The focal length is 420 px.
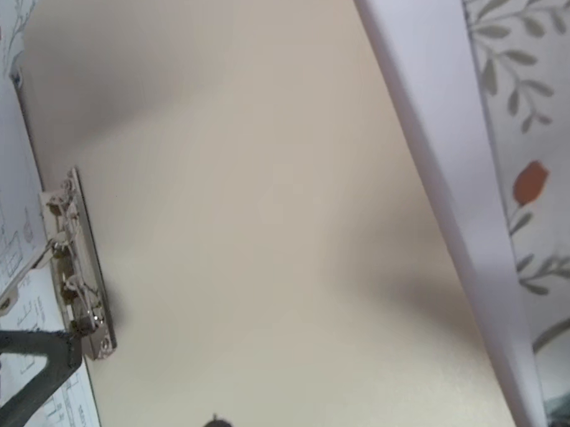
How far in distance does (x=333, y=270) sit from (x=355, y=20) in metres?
0.071

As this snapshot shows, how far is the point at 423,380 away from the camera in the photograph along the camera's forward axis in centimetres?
11.0

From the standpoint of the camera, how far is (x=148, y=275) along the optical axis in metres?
0.219

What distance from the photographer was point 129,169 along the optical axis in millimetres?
226

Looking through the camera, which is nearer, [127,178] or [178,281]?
[178,281]

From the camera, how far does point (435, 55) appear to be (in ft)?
0.335

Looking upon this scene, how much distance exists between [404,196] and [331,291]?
0.129 feet

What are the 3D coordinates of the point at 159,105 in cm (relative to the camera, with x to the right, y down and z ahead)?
(-5.1, -4.5, 20.1)

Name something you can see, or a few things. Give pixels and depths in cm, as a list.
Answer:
- raised clip (76, 266): 26.8 cm

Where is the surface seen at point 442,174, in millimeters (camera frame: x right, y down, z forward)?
(41, -10, 103)

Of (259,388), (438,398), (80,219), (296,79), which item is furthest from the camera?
(80,219)

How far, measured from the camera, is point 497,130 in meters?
0.092

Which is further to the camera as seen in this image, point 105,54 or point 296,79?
point 105,54

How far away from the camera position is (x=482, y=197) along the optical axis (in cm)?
9.5

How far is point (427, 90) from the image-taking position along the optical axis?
10.4 centimetres

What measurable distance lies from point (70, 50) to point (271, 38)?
17.2cm

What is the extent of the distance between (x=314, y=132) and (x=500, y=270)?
70 millimetres

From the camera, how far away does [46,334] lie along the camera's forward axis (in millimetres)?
229
